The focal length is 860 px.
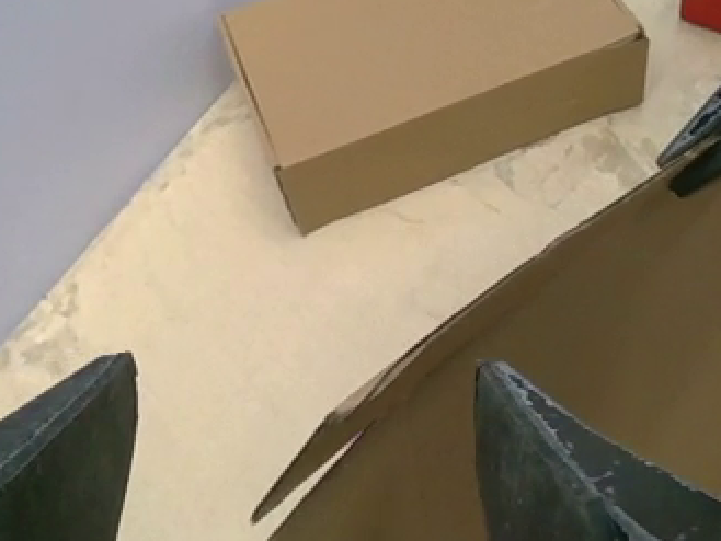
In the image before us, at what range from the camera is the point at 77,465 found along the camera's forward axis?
0.116 meters

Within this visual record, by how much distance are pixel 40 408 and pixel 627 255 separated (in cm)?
19.4

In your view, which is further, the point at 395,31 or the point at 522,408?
the point at 395,31

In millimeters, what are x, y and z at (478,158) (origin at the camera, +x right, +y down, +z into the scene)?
(82, -78, 592)

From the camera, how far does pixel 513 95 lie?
1.840 ft

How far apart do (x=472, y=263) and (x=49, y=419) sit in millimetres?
453

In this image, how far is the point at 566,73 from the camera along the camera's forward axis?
56.0 cm

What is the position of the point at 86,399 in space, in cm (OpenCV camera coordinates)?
(-3.9, 1.8, 12.0)

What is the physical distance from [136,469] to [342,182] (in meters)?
0.222

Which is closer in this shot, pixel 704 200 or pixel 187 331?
pixel 704 200

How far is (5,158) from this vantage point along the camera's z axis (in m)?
0.542

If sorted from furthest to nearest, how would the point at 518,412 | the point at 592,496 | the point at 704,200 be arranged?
the point at 704,200, the point at 518,412, the point at 592,496

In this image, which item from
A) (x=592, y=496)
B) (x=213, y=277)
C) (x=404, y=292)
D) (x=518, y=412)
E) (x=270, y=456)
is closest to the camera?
(x=592, y=496)

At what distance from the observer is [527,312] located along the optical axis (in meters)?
0.239

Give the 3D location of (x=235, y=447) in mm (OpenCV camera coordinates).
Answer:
(-74, 104, 506)

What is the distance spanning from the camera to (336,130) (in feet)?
1.824

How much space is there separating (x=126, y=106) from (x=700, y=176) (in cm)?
47.3

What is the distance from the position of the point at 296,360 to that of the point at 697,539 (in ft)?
1.519

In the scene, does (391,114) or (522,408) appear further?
(391,114)

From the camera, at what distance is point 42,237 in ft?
1.932

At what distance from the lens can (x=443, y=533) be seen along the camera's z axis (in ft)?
0.805

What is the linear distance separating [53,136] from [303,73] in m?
0.175

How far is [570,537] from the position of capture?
90 millimetres
